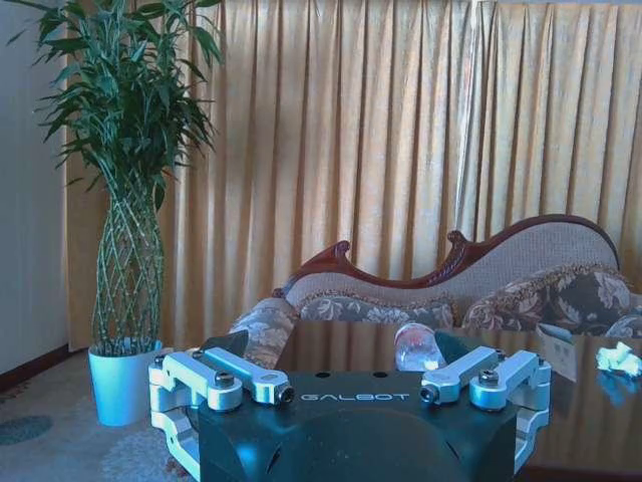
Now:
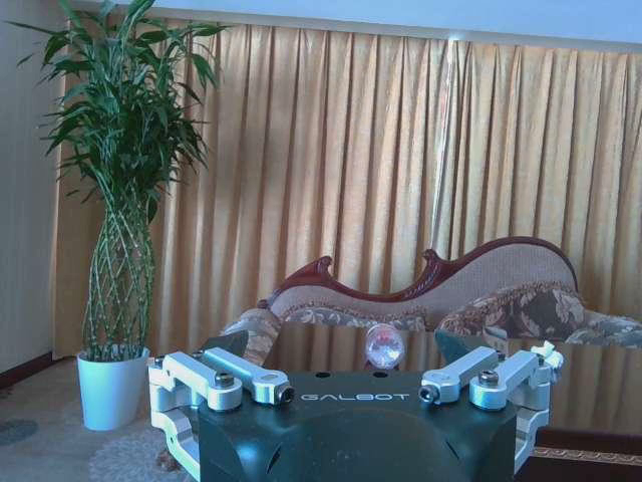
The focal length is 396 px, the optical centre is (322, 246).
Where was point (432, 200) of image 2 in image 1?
[456, 178]
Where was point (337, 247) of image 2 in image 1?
[355, 231]
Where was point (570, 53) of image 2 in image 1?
[609, 9]
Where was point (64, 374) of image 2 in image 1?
[80, 367]
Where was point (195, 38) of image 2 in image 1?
[197, 10]
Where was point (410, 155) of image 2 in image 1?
[431, 129]
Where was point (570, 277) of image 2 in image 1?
[612, 258]
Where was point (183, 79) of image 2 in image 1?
[186, 56]
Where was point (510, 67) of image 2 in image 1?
[540, 28]
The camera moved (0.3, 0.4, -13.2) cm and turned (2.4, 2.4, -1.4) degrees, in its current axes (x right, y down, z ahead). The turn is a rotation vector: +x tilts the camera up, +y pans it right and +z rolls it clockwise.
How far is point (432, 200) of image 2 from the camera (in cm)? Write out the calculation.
Same point in image 1: (456, 178)
Lens distortion: small
Without the rotation = (456, 178) rotated by (-2.4, -2.4, 1.4) degrees = (438, 199)
Disparity in x = 438 − 432 = 6 px, too small to triangulate
Estimated depth ≈ 262.5 cm
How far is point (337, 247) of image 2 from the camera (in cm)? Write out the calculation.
Same point in image 1: (355, 231)
Lens distortion: small
Without the rotation = (355, 231) rotated by (-2.4, -2.4, 1.4) degrees = (338, 248)
Disparity in x = 338 − 337 = 1 px, too small to triangulate
Estimated depth ≈ 265.3 cm
